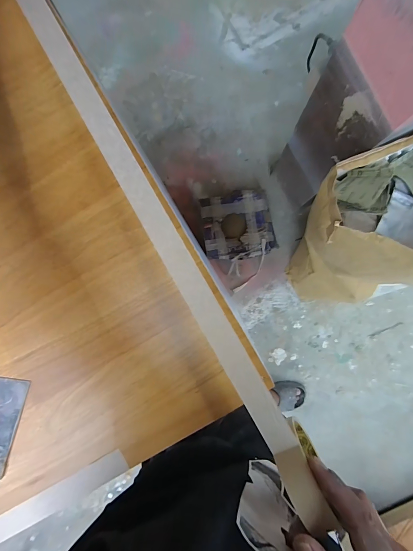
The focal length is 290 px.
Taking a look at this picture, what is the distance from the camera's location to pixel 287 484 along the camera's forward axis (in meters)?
0.228

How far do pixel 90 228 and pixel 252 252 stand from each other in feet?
3.208

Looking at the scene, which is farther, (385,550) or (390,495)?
(390,495)

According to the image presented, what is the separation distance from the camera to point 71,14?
4.396ft

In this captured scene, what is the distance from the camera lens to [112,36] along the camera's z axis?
1320mm

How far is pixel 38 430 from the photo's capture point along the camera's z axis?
29.0cm

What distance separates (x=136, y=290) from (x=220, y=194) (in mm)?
1039

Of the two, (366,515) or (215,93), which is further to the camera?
(215,93)

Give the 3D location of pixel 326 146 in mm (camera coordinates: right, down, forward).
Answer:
(305, -327, 735)

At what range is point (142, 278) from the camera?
0.285 meters

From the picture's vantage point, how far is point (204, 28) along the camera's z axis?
125.1cm

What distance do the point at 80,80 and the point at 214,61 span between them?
4.115 ft

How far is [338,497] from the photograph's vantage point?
20.9 cm

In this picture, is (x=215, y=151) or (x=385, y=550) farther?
(x=215, y=151)

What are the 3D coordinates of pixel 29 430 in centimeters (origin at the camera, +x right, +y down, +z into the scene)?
(-17.8, 15.6, 29.0)

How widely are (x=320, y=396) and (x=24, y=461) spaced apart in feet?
4.048

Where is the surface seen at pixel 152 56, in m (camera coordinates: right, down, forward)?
(-0.241, -0.969, 1.277)

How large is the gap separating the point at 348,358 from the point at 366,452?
40.7 cm

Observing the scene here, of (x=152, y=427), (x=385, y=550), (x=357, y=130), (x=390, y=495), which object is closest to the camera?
(x=385, y=550)

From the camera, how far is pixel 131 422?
285 millimetres

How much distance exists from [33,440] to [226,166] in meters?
1.203

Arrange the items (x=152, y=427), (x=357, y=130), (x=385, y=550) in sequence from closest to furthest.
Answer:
(x=385, y=550)
(x=152, y=427)
(x=357, y=130)

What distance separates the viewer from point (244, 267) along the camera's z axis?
1.266 meters
